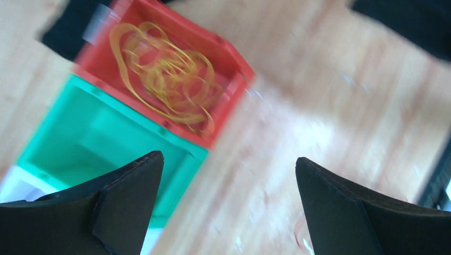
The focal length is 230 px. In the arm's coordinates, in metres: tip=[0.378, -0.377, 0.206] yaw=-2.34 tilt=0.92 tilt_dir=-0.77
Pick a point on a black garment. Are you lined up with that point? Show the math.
Black garment: pixel (417, 18)
Going straight down, the gripper lands at: (229, 148)
Offset right in the picture ≈ 0.125 m
Offset up in the picture ≈ 0.096 m
Picture right, in the arm's axes = (cos(yaw), sin(yaw)) = (cos(-2.34), sin(-2.34)) = (-0.696, -0.718)
Picture up, in the arm's axes = (-sin(yaw), cos(yaw)) = (0.718, -0.696)
Move = offset right × picture right + offset up × picture up = 0.125 × (-0.696, -0.718) + 0.096 × (0.718, -0.696) = (-0.018, -0.157) m
New position = tip + move = (0.378, -0.377) + (-0.018, -0.157) = (0.360, -0.534) m
Distance to move = √((-0.018)² + (-0.157)²) = 0.158 m
Lined up (within 0.02 m)? 0.158 ≥ 0.02, so no
